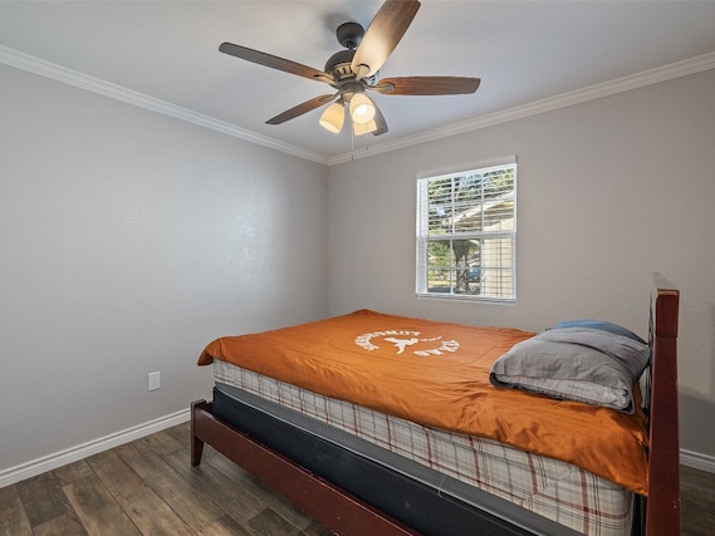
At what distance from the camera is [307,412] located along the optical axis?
5.28 feet

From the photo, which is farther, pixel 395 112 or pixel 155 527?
pixel 395 112

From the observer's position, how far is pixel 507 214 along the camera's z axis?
285 centimetres

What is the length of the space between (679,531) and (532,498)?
1.06 ft

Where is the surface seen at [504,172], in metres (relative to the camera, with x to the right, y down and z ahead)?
(1.20, -0.78, 2.86)

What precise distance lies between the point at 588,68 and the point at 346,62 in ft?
5.24

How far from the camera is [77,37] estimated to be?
6.10 feet

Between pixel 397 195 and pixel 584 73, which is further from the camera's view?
pixel 397 195

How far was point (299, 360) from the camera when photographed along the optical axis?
1.69m

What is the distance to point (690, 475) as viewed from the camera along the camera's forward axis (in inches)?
80.4

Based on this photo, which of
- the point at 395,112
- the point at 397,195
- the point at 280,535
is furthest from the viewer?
the point at 397,195

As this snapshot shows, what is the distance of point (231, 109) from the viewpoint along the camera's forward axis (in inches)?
108

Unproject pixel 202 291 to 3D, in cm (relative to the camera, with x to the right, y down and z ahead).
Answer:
(-130, 20, 291)

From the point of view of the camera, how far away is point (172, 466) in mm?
2112

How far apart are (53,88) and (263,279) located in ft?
6.56

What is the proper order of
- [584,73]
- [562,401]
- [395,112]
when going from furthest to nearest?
[395,112], [584,73], [562,401]

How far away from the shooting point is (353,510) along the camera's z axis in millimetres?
1335

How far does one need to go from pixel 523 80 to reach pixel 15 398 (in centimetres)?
369

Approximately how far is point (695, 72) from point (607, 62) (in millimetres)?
518

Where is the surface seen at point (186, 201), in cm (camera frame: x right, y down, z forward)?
(-138, -54, 279)

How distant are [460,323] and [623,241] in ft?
4.28

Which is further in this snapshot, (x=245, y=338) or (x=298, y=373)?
(x=245, y=338)

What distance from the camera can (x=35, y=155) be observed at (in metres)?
2.08
